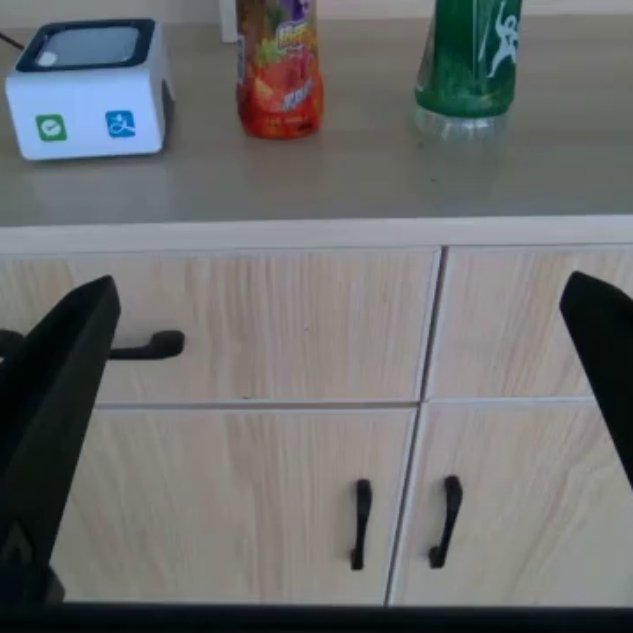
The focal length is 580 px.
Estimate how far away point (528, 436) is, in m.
0.433
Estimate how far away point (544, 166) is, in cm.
36.5
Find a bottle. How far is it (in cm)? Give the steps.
Location: (278, 44)
Opposite edges: (238, 69), (319, 69)
Size in the image = 319 − 238 = 81 px
Physical size ≈ 5.4 cm
Depth = focal length × physical size / size in the image = 580 × 5.4 / 81 = 38.7 cm
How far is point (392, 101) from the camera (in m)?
0.465
